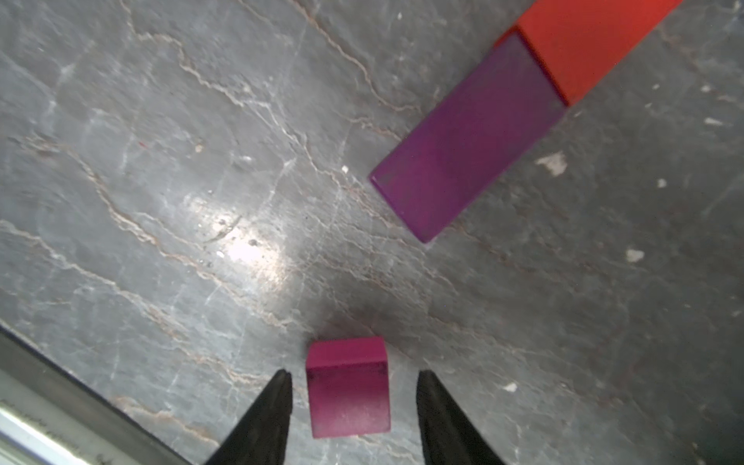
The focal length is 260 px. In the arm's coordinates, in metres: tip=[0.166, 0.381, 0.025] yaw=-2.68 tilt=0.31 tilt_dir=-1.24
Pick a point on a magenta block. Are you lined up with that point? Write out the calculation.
Magenta block: pixel (348, 386)
Going straight down, the gripper lands at: (362, 381)
Offset right in the image ≈ -0.005 m
Offset up in the image ≈ 0.000 m
Image right, in the arm's axes = (cos(yaw), sin(yaw)) = (cos(-2.68), sin(-2.68)) = (-0.895, -0.445)
Image up, in the arm's axes = (-sin(yaw), cos(yaw)) = (0.445, -0.895)
Move = offset right * image right + offset up * image up = -0.005 * (-0.895, -0.445) + 0.000 * (0.445, -0.895) = (0.004, 0.002) m
New position = tip + move = (0.166, 0.381) + (0.004, 0.002) = (0.170, 0.383) m
Distance to move = sqrt(0.004^2 + 0.002^2) = 0.004 m
Lined up (within 0.02 m)? 0.004 < 0.02, so yes
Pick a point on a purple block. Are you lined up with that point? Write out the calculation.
Purple block: pixel (462, 136)
Going straight down, the gripper lands at: (362, 381)
Offset right in the image ≈ 0.031 m
Offset up in the image ≈ 0.080 m
Image right, in the arm's axes = (cos(yaw), sin(yaw)) = (cos(-2.68), sin(-2.68)) = (-0.895, -0.445)
Image up, in the arm's axes = (-sin(yaw), cos(yaw)) = (0.445, -0.895)
Move = offset right * image right + offset up * image up = 0.031 * (-0.895, -0.445) + 0.080 * (0.445, -0.895) = (0.008, -0.085) m
New position = tip + move = (0.166, 0.381) + (0.008, -0.085) = (0.174, 0.296) m
Distance to move = sqrt(0.008^2 + (-0.085)^2) = 0.085 m
Lined up (within 0.02 m)? 0.085 >= 0.02, so no
